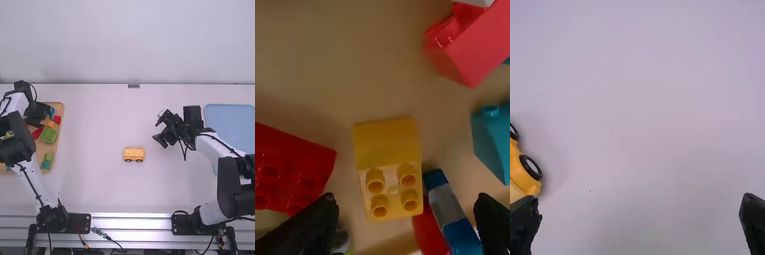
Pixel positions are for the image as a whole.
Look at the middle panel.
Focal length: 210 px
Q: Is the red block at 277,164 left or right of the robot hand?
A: Looks like left.
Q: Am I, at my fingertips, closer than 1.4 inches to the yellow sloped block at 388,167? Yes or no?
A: Yes.
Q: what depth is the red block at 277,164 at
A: Somewhere near 4 inches.
